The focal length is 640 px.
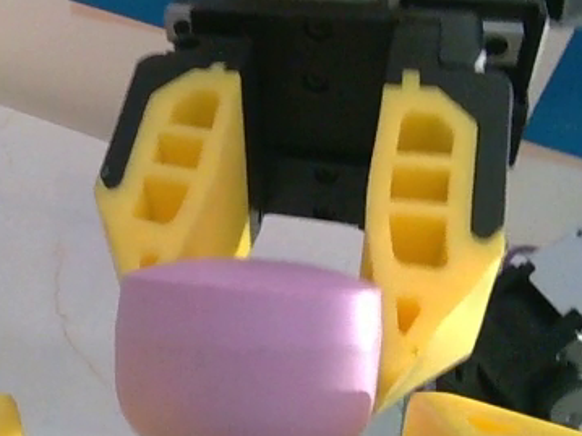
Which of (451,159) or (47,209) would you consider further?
(47,209)

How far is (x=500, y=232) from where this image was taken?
122mm

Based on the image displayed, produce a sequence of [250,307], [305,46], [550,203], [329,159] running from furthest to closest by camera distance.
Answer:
1. [550,203]
2. [329,159]
3. [305,46]
4. [250,307]

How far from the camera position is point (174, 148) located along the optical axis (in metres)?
0.137

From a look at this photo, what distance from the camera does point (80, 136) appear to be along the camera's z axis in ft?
2.387

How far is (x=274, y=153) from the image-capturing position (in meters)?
0.179

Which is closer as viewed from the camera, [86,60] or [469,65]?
[469,65]

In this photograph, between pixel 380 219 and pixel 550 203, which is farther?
pixel 550 203

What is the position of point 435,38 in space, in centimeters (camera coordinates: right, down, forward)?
(3.1, -4.0, 14.4)

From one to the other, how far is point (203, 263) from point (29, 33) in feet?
2.581

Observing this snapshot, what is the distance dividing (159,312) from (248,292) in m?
0.013

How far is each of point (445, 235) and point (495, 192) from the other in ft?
0.042

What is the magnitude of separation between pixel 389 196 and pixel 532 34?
0.205 ft

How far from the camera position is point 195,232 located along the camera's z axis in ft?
0.420

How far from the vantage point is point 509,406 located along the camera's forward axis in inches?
17.19

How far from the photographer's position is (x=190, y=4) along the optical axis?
0.166 meters

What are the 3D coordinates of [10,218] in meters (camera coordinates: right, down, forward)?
(-0.267, 0.001, 0.579)

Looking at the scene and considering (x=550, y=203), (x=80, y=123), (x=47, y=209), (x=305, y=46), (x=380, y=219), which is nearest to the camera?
(x=380, y=219)

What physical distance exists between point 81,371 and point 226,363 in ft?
1.394

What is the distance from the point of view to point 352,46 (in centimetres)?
15.4

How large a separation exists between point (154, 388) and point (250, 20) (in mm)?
100

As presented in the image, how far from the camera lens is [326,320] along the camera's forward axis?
0.270 ft

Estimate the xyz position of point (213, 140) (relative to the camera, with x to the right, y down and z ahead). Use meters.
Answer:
(-0.017, -0.017, 0.135)
